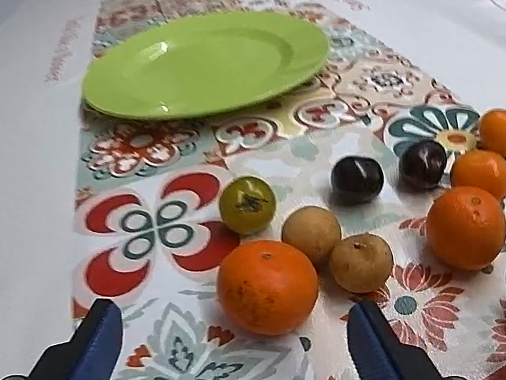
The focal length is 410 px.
How wide is the orange located at (x=266, y=283), so I know how far to open the claw? Give it in centimetres. No need to be exact. Tell me briefly. Looks like 4 cm.
I want to know how far the orange located at (x=266, y=283) is from the camera. Give it in centimetres. No need to be exact. Tell me briefly. That's 15 cm.
please estimate depth for the green plate located at (x=218, y=62)
Give it in centimetres. No need to be exact. Tell me briefly. Its depth is about 36 cm.
